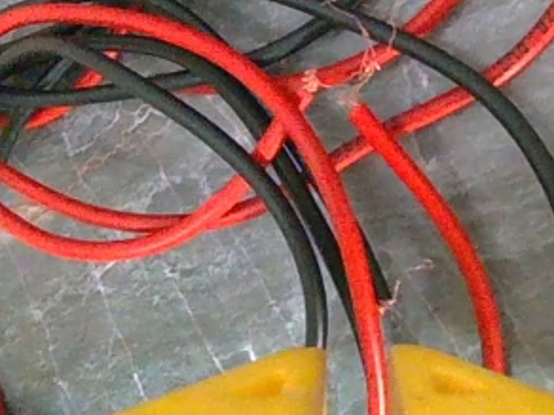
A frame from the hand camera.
Please compare pixel [46, 182] and pixel [380, 302] and say which is nearer to the camera.
pixel [380, 302]
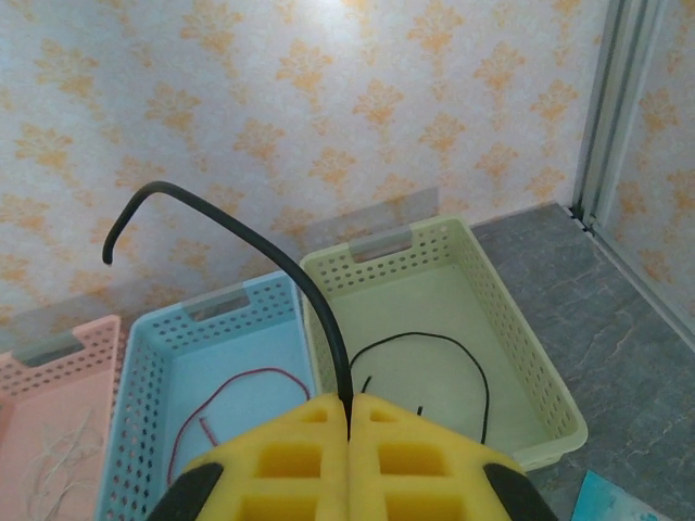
Please compare pixel [447, 406] and pixel [604, 272] and say which is nearer to the camera.
pixel [447, 406]
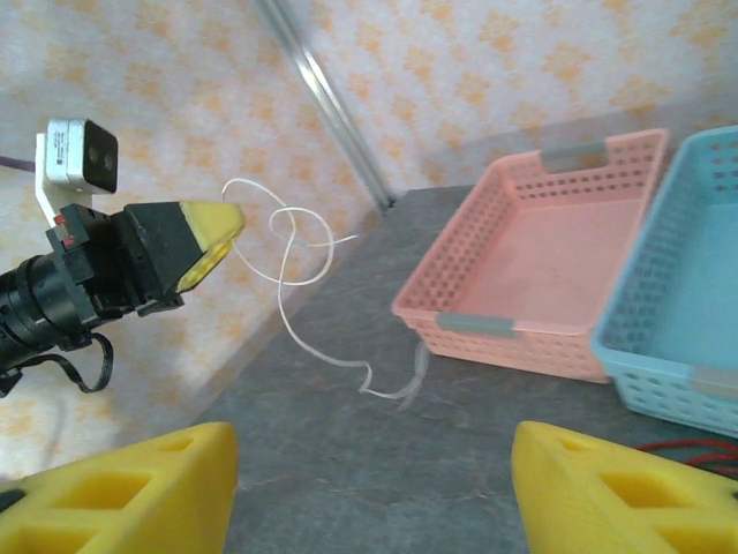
Please compare pixel [631, 151] and pixel [474, 109] and say which is nearer to the camera.
pixel [631, 151]
